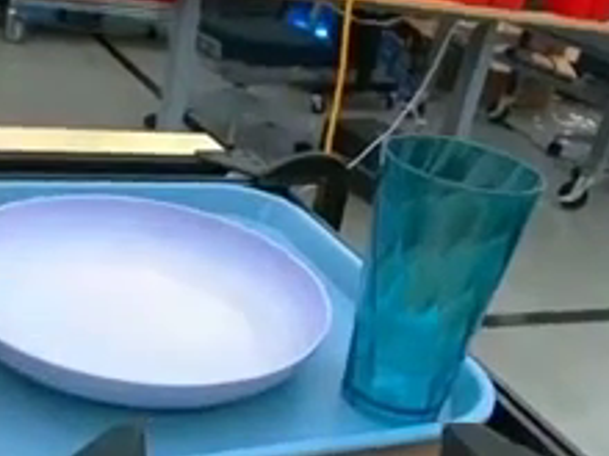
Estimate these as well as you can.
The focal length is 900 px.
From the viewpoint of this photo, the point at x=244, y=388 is 0.48 meters away.
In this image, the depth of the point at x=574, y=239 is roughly 3.23 meters.
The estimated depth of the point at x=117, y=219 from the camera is 0.64 meters.
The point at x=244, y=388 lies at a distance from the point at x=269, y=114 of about 3.15 meters.
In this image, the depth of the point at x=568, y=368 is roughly 2.35 meters.
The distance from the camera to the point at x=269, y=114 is 3.58 meters.
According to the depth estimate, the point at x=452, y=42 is 3.65 meters from the camera.
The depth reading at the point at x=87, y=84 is 3.54 meters.
